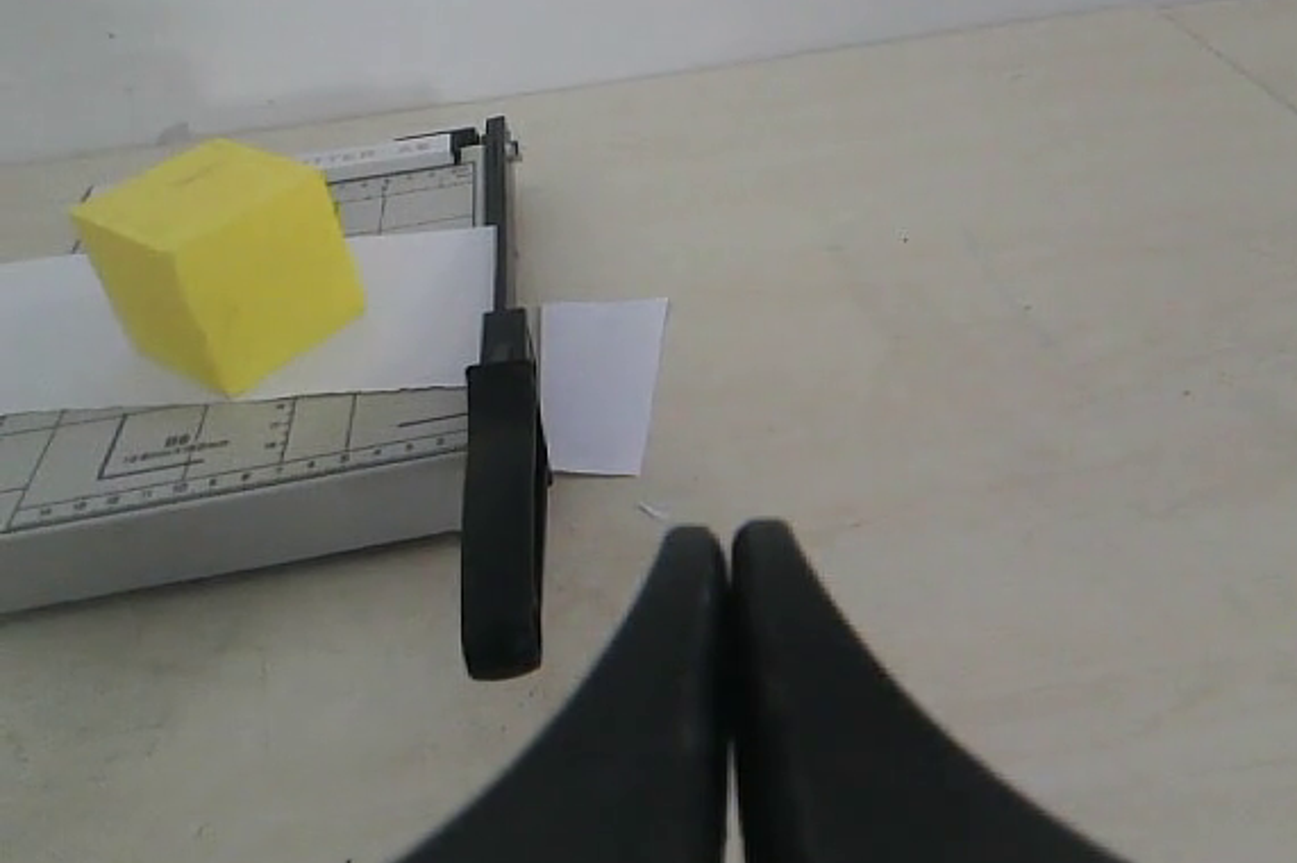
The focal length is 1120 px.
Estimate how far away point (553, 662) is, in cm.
33.6
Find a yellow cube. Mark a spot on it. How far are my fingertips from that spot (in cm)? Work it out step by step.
Where the fingertips would meet: at (738, 617), depth ≈ 12.0 cm
Yellow cube: at (219, 250), depth ≈ 37.1 cm
Ahead = object depth − fingertip depth = 37.1 − 12.0 = 25.1 cm
Right of the fingertips ≈ -16.8 cm
Down from the fingertips ≈ -5.1 cm
Total distance = √(ahead² + right² + down²) = √(25.1² + (-16.8)² + (-5.1)²) = 30.6 cm
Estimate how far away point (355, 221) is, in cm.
49.2
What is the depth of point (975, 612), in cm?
33.9
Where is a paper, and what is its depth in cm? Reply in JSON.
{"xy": [598, 346], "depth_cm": 46.5}
